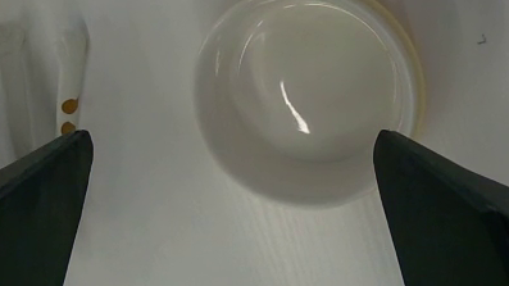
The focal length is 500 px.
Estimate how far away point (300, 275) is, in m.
0.314
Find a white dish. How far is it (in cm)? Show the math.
Pixel: (307, 68)
Opposite edges: (238, 178), (373, 1)
Apparent size = √((373 − 238)² + (178 − 1)²) = 223 px
Real size ≈ 11.8 cm
Distance from the camera = focal length × real size ÷ apparent size = 500 × 11.8 ÷ 223 = 26.5 cm
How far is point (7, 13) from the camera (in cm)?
36.3
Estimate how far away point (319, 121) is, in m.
0.289
